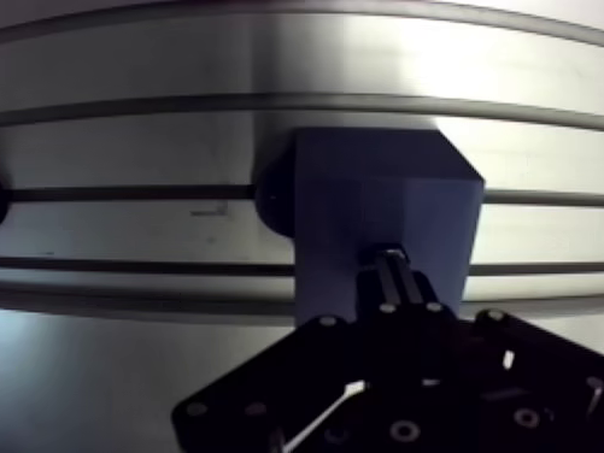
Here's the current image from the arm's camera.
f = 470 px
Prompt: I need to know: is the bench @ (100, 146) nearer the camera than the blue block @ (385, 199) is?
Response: no

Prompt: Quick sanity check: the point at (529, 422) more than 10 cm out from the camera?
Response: no

